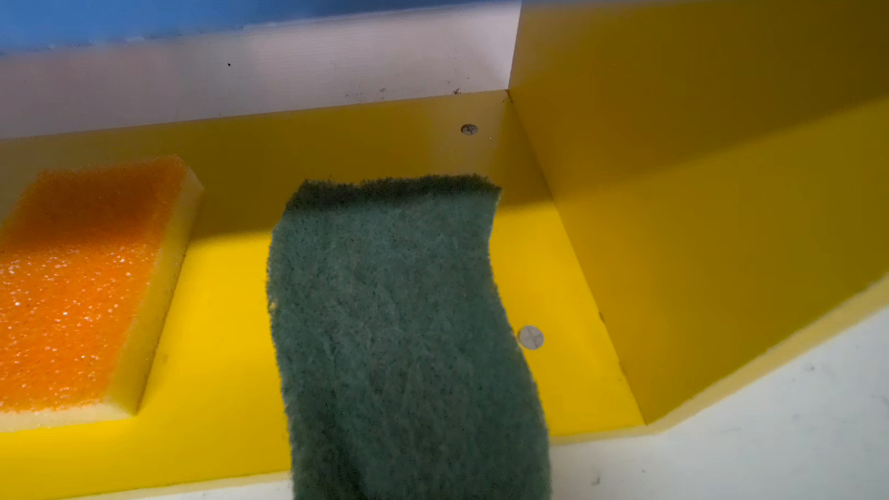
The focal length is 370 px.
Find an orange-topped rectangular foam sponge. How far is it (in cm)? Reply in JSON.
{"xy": [34, 353], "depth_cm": 12.8}
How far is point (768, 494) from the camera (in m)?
0.126
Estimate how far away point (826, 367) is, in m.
0.148
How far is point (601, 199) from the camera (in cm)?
14.0
